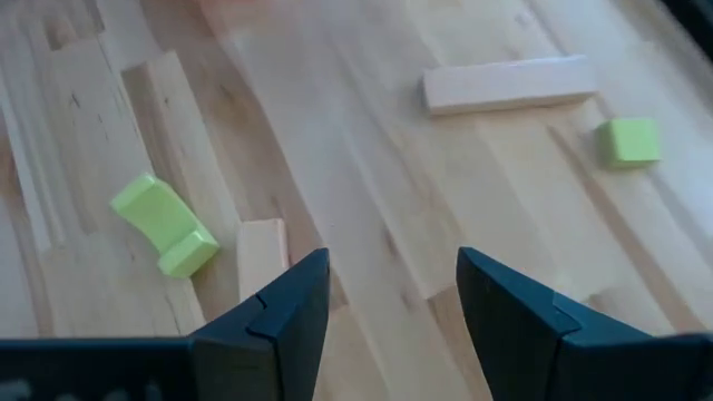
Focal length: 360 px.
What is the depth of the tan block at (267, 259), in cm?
23.0
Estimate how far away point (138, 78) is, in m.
0.269
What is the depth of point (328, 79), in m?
0.267
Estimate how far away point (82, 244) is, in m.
0.238
